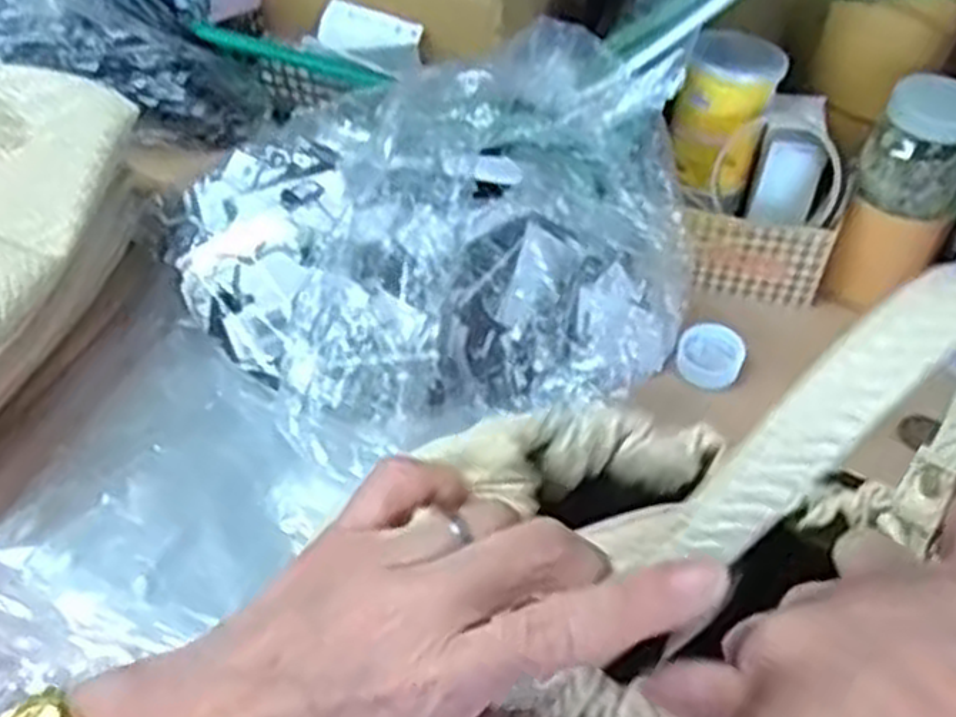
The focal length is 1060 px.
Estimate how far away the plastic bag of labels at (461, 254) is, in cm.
61.7
